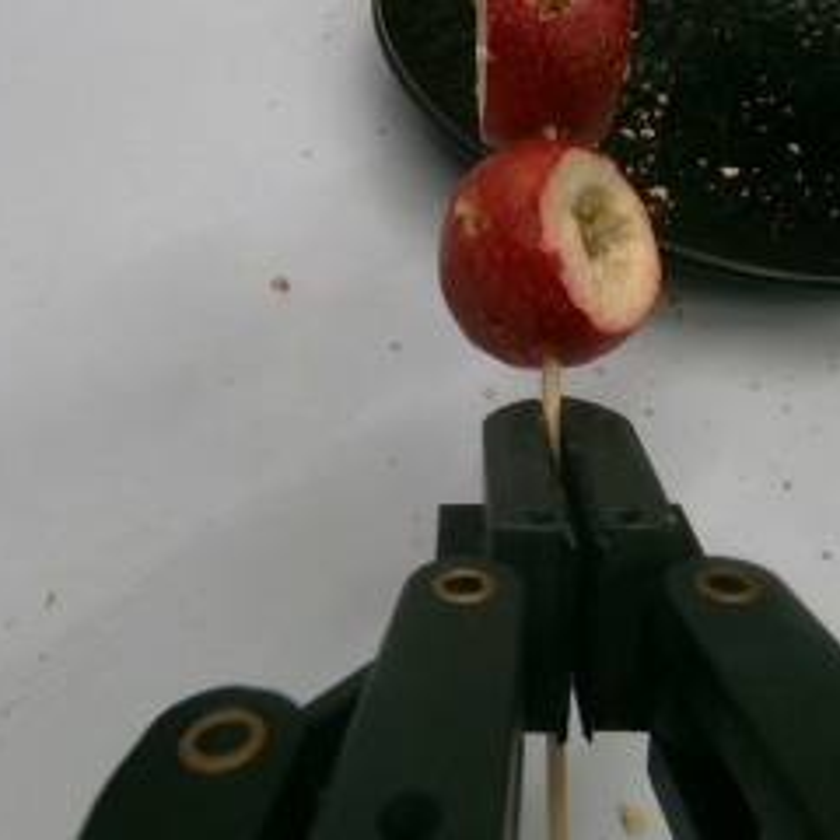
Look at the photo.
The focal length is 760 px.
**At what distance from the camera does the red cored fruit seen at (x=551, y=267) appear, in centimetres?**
8.6 cm.

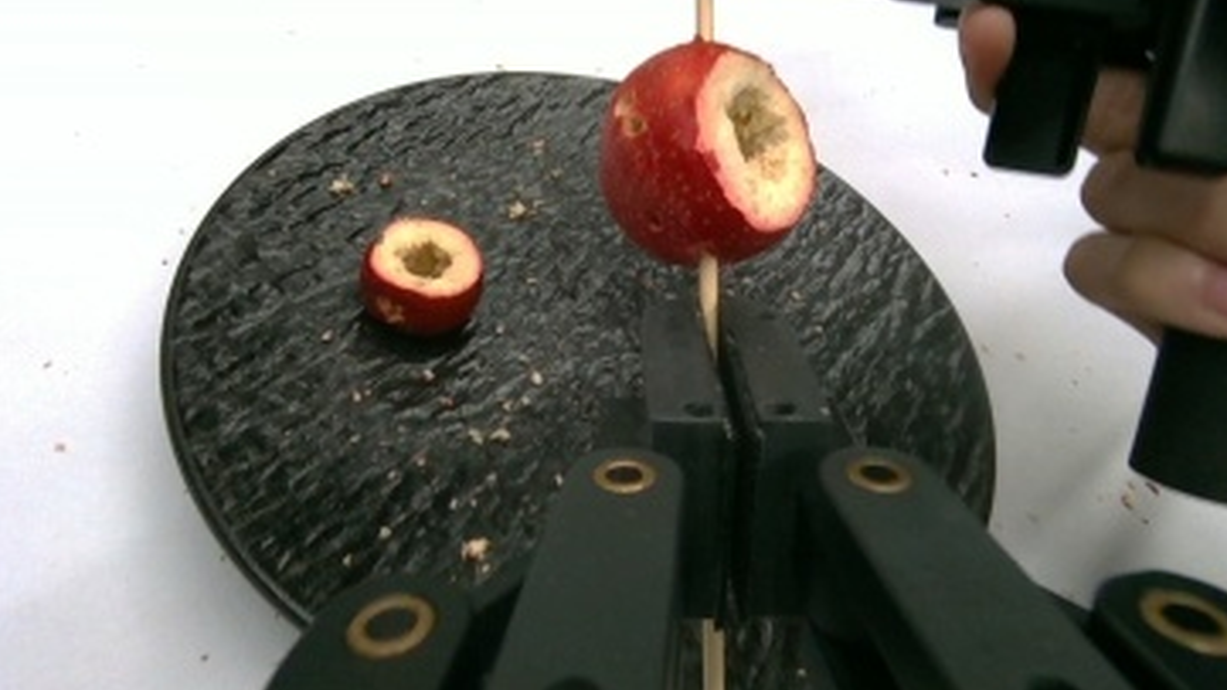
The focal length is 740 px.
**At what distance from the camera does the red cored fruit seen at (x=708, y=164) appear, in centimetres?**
7.9 cm.

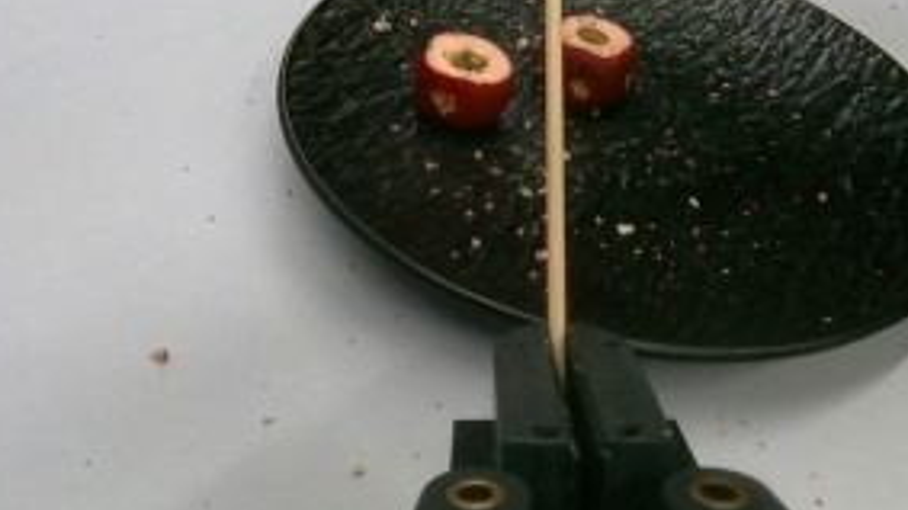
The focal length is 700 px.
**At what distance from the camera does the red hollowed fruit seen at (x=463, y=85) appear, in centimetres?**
19.9 cm.

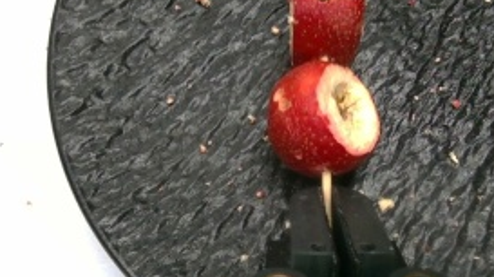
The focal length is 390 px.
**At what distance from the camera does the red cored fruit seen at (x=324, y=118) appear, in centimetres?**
8.7 cm.

